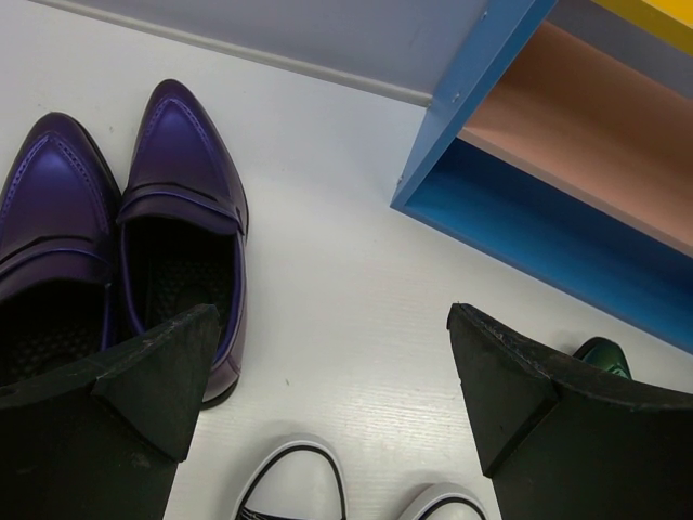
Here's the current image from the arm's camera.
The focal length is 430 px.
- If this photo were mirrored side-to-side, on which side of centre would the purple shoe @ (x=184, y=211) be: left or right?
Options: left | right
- right
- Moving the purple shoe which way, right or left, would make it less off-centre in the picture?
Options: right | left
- right
